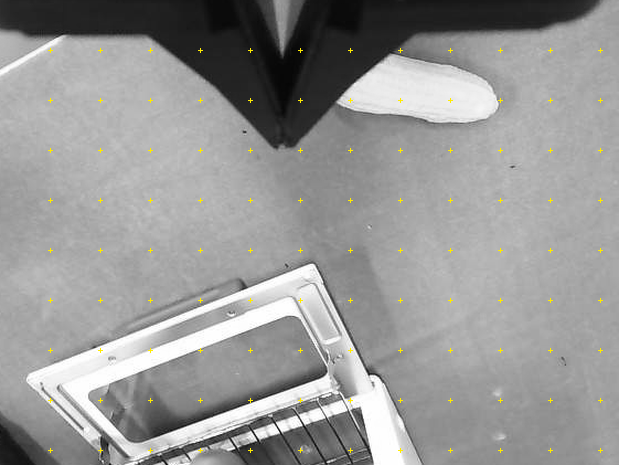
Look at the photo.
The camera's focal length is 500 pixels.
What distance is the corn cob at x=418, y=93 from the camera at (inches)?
about 14.6 inches
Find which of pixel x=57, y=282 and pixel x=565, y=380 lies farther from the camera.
pixel x=565, y=380
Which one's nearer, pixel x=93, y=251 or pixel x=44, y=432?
pixel x=93, y=251
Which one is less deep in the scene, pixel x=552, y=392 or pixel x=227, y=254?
pixel x=227, y=254
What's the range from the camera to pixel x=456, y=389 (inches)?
about 22.4 inches
